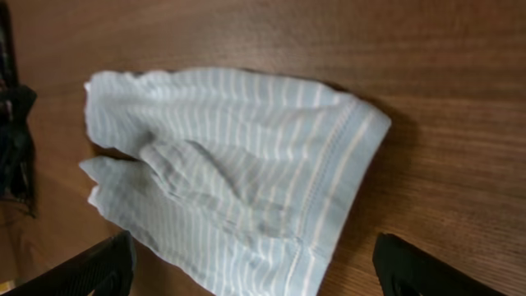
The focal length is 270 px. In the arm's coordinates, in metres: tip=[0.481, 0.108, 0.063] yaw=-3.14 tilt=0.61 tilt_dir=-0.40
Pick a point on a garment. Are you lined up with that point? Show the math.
Garment: at (252, 143)
Going straight down, the gripper lands at: (329, 186)
Gap right in the image: about -0.054 m
Gap up in the image: about 0.020 m
Image right, in the arm's axes = (cos(yaw), sin(yaw)) = (cos(-3.14), sin(-3.14)) = (-1.000, -0.002)
Image up, in the arm's axes = (-sin(yaw), cos(yaw)) = (0.002, -1.000)
Move = gap right * image right + gap up * image up = -0.054 * (-1.000, -0.002) + 0.020 * (0.002, -1.000) = (0.054, -0.020) m
Goal = tip + move = (0.481, 0.108) + (0.054, -0.020) = (0.535, 0.088) m
Length of the move = sqrt(0.054^2 + (-0.020)^2) = 0.058 m
Lined up (within 0.02 m)? 0.058 >= 0.02, so no
